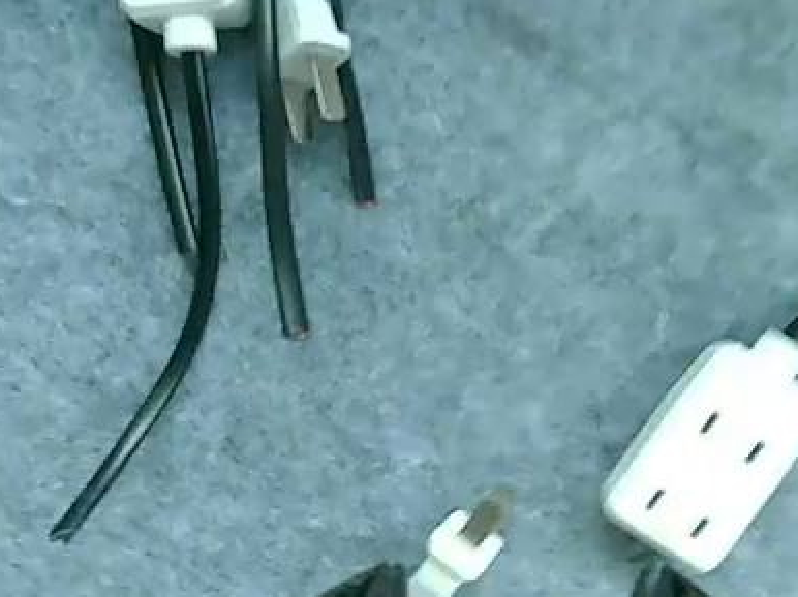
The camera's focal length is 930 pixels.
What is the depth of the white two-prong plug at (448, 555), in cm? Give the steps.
Actual size ≈ 1.4 cm
Edges: (430, 537), (474, 581)
Size in the image = √((474 - 430)² + (581 - 537)²) = 62 px
Depth = focal length · actual size / size in the image = 930 · 1.4 / 62 = 21.0 cm
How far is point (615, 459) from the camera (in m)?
0.230
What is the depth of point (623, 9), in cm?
22.6
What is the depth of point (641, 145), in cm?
22.6
